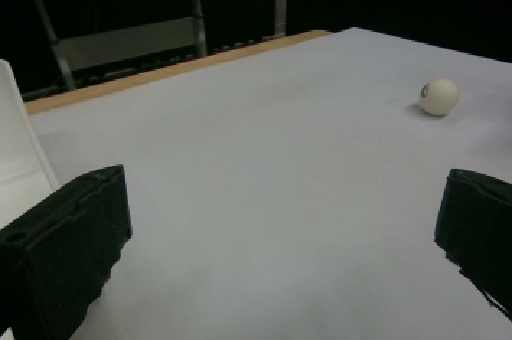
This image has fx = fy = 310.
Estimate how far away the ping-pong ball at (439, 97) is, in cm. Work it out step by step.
Real span ~ 4.0 cm
Endpoints: (439, 78), (439, 114)
Span in the image = 114 - 78 = 36 px
Distance from the camera = focal length * real span / span in the image = 310 * 4.0 / 36 = 34.4 cm
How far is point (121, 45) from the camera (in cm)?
167.2
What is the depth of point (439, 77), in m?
0.46
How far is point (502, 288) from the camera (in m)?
0.06
